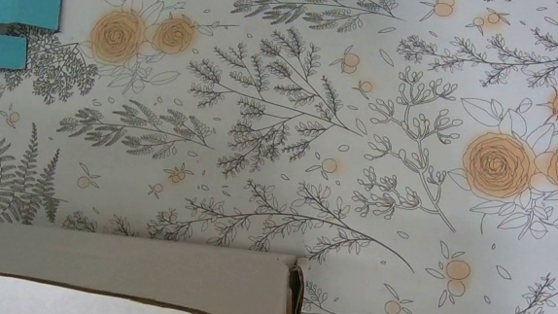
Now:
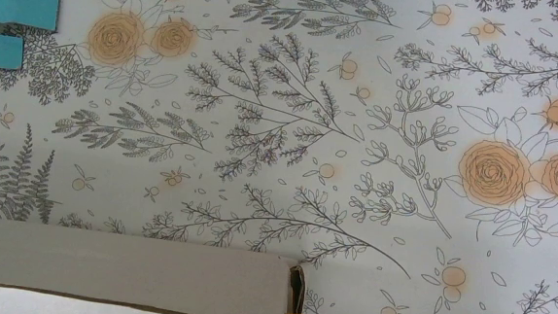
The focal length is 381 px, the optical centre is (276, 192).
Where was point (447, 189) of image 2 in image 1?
[451, 182]
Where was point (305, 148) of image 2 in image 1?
[308, 143]
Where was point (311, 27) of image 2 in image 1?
[312, 21]
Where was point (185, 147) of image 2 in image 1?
[188, 144]
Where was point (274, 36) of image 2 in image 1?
[275, 31]
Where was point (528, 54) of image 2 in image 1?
[533, 44]
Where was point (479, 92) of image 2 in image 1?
[483, 84]
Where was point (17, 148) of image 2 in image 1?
[23, 147]
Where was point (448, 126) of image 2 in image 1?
[452, 119]
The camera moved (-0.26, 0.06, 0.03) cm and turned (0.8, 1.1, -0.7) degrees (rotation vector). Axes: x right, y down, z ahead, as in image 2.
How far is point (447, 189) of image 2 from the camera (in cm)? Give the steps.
Same point in image 1: (451, 182)
Lens distortion: small
Corrected for the turn = (451, 182) rotated by (-0.8, -1.1, 0.7) degrees = (442, 189)
Parallax in x = 442 - 447 = -5 px, too small to triangulate
Estimated depth ≈ 22.2 cm
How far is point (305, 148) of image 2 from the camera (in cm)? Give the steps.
Same point in image 1: (308, 143)
Lens distortion: small
Corrected for the turn = (308, 143) rotated by (-0.8, -1.1, 0.7) degrees = (301, 149)
Parallax in x = 301 - 305 = -4 px, too small to triangulate
Estimated depth ≈ 23.5 cm
